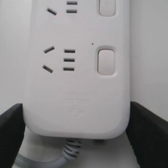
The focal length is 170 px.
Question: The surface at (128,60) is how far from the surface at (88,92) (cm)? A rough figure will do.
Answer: roughly 4 cm

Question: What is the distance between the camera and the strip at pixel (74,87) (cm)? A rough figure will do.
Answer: roughly 11 cm

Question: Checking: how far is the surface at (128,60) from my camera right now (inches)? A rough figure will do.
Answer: roughly 5 in

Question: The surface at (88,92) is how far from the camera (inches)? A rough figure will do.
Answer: roughly 4 in

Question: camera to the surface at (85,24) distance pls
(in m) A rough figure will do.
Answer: roughly 0.12 m

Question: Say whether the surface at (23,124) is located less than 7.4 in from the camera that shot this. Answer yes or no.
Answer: yes

